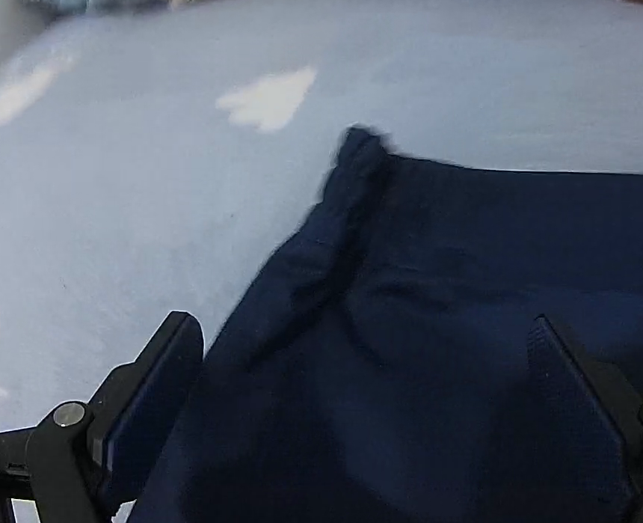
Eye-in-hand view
> What's the depth of the surface at x=610, y=422 in this frame?
Estimated at 0.066 m.
> how far the surface at x=407, y=32 from the surface at x=567, y=27
The distance is about 0.153 m.
> whether the surface at x=567, y=27 is farther from the viewer than the surface at x=342, y=196
(yes/no)
yes
> what's the real distance the surface at x=342, y=196 to the surface at x=419, y=80
It's about 0.179 m.
> i need the depth for the surface at x=407, y=32
Approximately 0.366 m.
